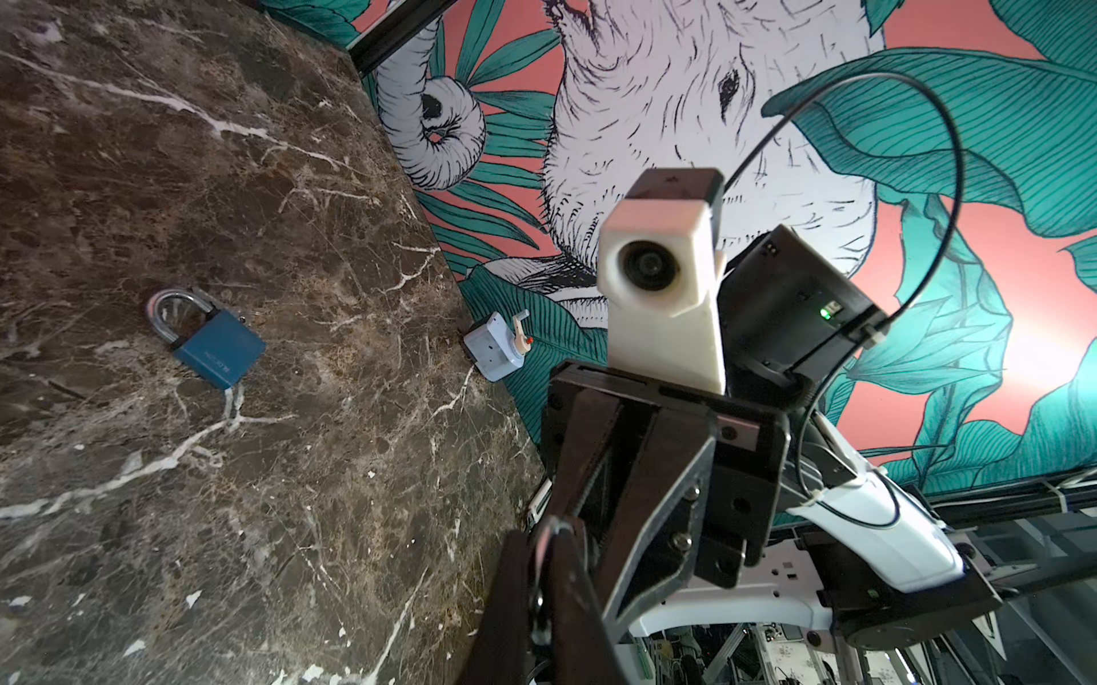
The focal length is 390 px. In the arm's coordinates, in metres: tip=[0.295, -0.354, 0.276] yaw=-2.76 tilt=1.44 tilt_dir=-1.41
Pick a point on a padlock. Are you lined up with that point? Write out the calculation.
Padlock: pixel (223, 350)
Going straight down, the gripper lands at: (45, 675)
Gap right in the image ≈ -0.031 m (measured in the arm's xy plane; from this camera angle, the point appears right of the landing spot)
Gap up in the image ≈ 0.163 m
Image right, in the arm's axes = (cos(yaw), sin(yaw)) = (cos(-2.76), sin(-2.76)) = (-0.928, -0.372)
Image up, in the arm's axes = (-sin(yaw), cos(yaw)) = (0.372, -0.928)
Move = gap right × image right + gap up × image up = -0.031 × (-0.928, -0.372) + 0.163 × (0.372, -0.928) = (0.089, -0.140) m
Goal = tip + move = (0.295, -0.354) + (0.089, -0.140) = (0.384, -0.494) m
Distance to move = √(0.089² + (-0.140)²) = 0.166 m
Lined up (within 0.02 m)? 0.166 ≥ 0.02, so no
